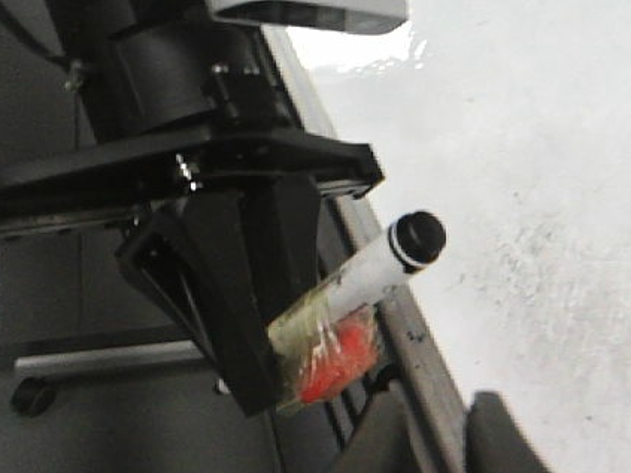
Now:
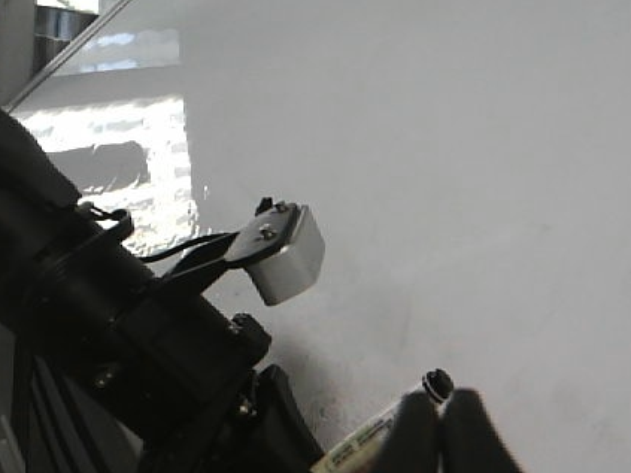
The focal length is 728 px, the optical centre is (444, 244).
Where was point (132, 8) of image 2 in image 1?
out of view
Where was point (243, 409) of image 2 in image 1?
moved
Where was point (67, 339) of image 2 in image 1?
moved
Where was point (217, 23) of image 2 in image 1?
out of view
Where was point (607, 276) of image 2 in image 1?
out of view
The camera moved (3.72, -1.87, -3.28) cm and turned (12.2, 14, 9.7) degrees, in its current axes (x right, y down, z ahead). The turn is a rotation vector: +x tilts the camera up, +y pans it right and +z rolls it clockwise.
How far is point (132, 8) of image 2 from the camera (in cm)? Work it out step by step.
Match in image 1: out of view, so can't triangulate
Depth ~ 83.2 cm
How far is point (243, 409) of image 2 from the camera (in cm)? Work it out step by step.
Match in image 1: it moved, so can't triangulate
Depth ~ 32.7 cm
